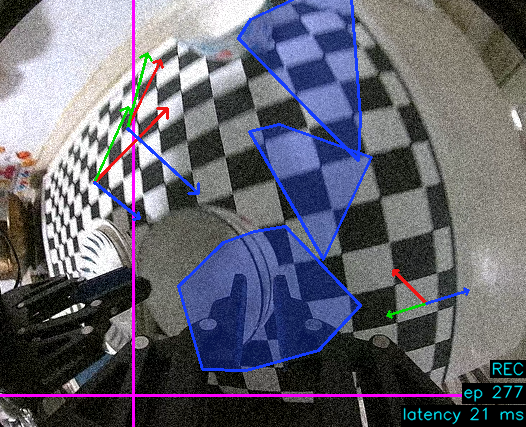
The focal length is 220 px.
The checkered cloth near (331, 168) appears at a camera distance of 7.1 in.
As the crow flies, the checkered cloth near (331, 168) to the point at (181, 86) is 8.3 in.
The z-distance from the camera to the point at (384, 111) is 6.4 in.
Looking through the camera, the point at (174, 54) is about 9.7 in away.
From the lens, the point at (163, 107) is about 9.7 in away.
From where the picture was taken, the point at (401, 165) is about 6.2 in away.
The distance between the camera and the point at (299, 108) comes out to 7.4 in.
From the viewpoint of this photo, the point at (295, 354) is 2.5 in away.
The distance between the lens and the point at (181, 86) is 9.4 in.
